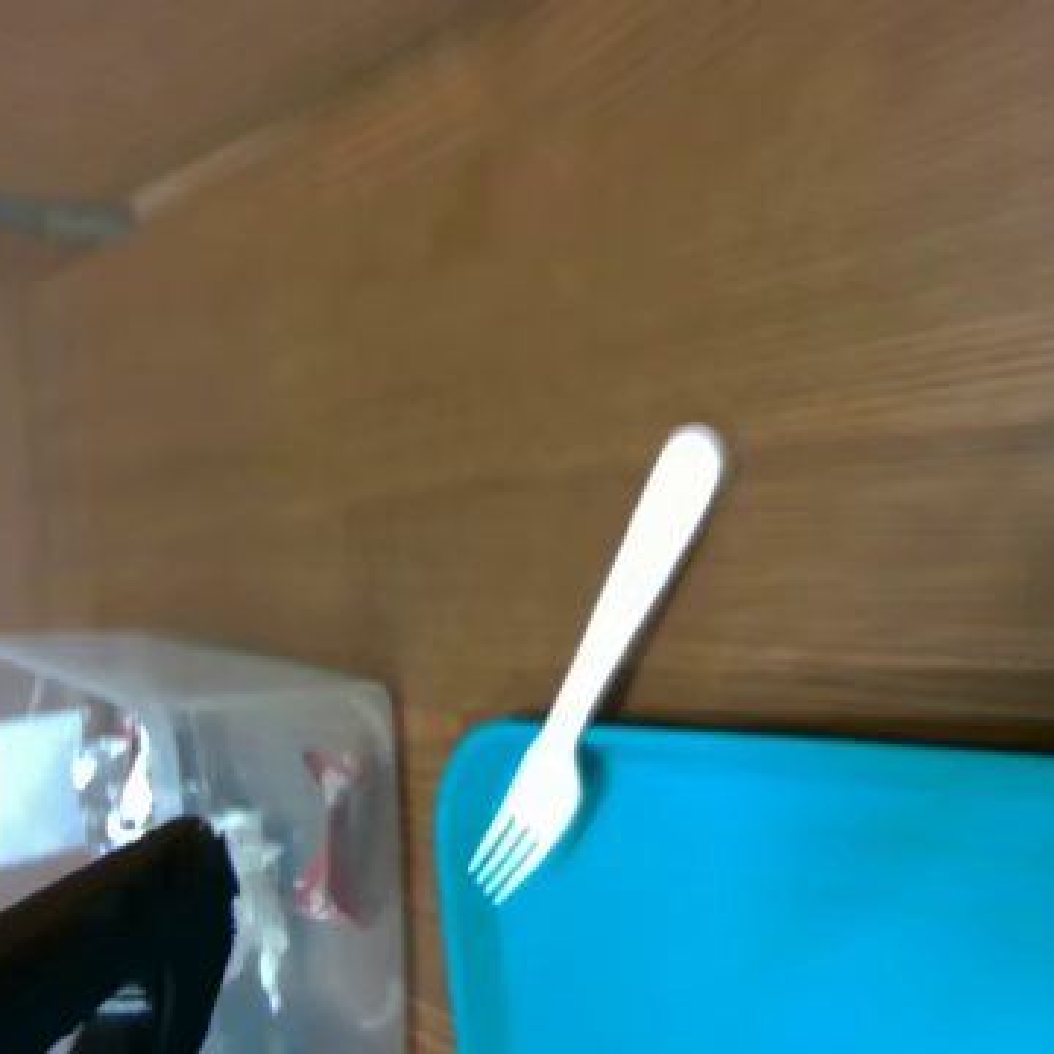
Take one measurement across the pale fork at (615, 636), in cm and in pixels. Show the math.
Actual size ≈ 16.6 cm
Edge pixels: (494, 899), (710, 431)
Apparent size = √((710 − 494)² + (899 − 431)²) = 515 px
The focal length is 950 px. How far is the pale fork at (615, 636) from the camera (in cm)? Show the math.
Depth = focal length × actual size ÷ apparent size = 950 × 16.6 ÷ 515 = 30.6 cm
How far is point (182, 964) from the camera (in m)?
0.086
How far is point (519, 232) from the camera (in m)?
0.330
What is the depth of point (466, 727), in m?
0.358
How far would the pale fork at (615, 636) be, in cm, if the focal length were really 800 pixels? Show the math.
Depth = focal length × actual size ÷ apparent size = 800 × 16.6 ÷ 515 = 25.8 cm
